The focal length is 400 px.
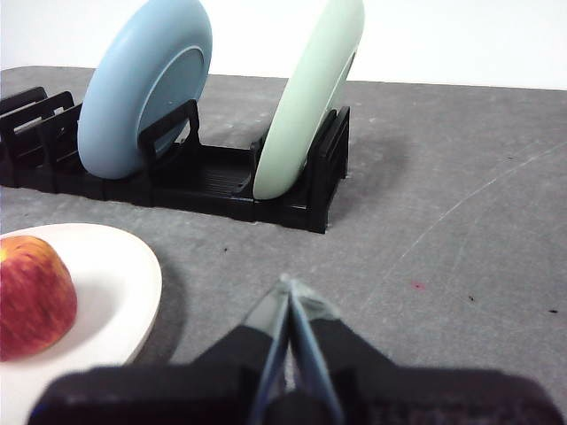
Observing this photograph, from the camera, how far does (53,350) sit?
256mm

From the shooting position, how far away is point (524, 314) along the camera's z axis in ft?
0.901

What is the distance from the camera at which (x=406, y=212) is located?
38.3cm

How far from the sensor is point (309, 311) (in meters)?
0.104

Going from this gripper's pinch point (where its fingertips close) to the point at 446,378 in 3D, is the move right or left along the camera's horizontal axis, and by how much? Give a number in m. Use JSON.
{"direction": "right", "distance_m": 0.022}

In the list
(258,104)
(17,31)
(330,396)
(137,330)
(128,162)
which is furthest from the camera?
(17,31)

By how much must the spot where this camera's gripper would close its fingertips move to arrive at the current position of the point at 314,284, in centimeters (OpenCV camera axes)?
(1.9, 3.0, 17.1)

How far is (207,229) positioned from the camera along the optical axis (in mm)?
369

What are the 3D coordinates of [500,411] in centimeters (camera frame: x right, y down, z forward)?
(2.8, 2.7, 5.4)

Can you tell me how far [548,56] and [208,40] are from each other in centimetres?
56.7

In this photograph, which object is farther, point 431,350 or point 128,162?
point 128,162

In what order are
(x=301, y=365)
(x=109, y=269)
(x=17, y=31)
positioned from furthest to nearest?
(x=17, y=31), (x=109, y=269), (x=301, y=365)

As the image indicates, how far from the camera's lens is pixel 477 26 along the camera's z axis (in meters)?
0.658

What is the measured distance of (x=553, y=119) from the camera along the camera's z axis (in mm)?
559

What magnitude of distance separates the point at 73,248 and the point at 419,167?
0.357 m

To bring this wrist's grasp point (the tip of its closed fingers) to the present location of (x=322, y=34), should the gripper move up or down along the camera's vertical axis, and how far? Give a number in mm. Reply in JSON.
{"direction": "up", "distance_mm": 145}

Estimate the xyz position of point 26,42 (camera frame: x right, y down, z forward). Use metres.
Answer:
(-0.606, -0.386, 0.914)

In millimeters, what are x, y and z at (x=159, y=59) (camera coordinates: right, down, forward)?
(-107, -125, 330)

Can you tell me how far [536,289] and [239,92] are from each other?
22.28 inches

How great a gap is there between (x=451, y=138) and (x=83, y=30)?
79.2 cm

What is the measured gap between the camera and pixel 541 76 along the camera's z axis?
2.195ft

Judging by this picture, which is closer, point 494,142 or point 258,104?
point 494,142

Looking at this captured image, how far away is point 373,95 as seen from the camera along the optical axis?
67.6cm

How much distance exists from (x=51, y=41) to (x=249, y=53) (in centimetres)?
47.0

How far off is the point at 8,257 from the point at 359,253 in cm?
24.4

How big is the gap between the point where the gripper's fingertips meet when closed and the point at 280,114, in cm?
16.8

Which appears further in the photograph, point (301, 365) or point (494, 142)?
point (494, 142)
